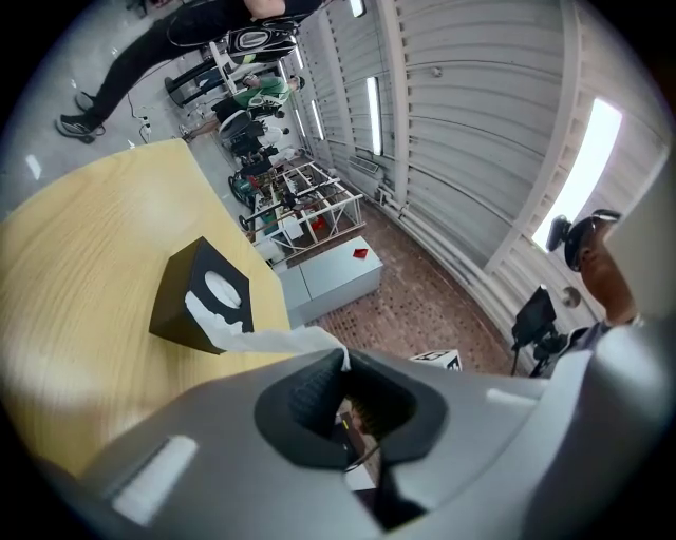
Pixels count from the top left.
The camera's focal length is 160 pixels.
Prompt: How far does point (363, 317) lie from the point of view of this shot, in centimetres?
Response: 193.0

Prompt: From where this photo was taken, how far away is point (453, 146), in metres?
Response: 1.381

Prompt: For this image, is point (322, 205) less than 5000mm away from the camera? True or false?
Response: True

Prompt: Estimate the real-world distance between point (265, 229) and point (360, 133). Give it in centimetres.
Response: 289.4

